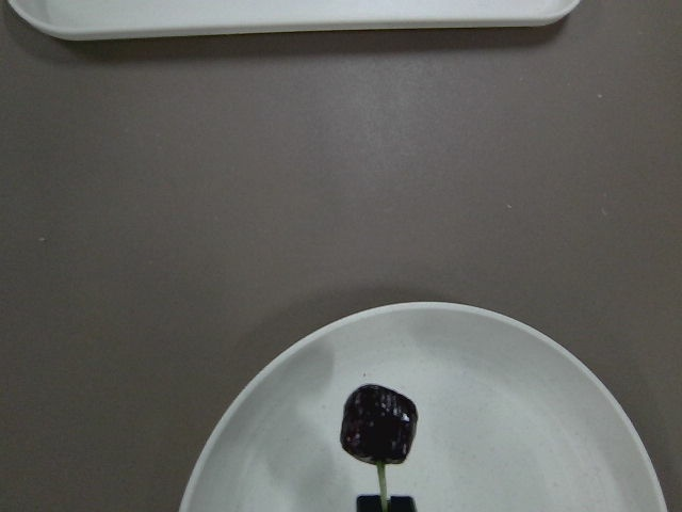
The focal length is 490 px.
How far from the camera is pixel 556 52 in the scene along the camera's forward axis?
281 mm

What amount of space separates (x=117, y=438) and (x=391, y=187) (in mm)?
171

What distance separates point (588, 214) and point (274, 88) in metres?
0.178

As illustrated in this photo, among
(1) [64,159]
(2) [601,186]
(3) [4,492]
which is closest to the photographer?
(3) [4,492]

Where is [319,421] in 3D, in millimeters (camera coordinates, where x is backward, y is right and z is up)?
(-217, -10, -74)

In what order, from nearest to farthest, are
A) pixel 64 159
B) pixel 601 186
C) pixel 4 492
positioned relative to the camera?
pixel 4 492 → pixel 64 159 → pixel 601 186

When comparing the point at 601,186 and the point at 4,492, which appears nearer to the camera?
the point at 4,492

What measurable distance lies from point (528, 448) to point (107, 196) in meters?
0.229

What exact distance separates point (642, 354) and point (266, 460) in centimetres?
19.1

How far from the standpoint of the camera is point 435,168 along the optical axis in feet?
0.842

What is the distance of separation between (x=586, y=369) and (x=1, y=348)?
0.835 ft

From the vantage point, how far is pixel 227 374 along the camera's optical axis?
0.222m

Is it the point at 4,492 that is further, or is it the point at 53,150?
the point at 53,150

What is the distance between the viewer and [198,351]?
223 mm

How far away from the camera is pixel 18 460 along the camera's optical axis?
20.5cm

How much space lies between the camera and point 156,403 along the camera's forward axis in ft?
0.710

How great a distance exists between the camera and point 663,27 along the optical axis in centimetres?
29.4

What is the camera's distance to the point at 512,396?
0.229 m

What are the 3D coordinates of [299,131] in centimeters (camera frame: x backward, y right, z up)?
(-25.2, -2.2, 6.3)

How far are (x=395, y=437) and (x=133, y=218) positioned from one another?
156 millimetres

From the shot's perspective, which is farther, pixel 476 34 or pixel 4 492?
pixel 476 34

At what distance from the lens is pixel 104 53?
248 millimetres

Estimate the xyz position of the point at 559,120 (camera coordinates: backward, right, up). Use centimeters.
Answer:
(-27.2, 12.0, 7.4)
